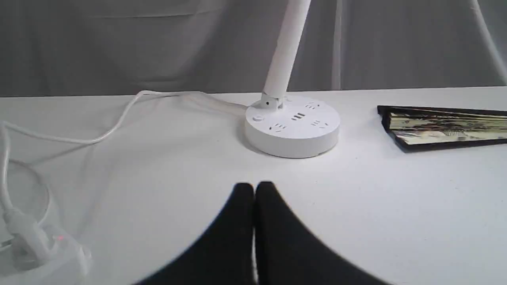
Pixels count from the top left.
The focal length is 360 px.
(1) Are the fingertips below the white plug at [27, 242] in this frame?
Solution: No.
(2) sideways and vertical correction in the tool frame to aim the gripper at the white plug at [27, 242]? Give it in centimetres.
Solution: It's 18.0cm to the left and 12.1cm down in the gripper's frame.
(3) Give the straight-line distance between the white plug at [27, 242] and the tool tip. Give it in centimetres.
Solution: That's about 25.7cm.
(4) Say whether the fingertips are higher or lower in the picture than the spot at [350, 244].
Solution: The fingertips are higher in the picture.
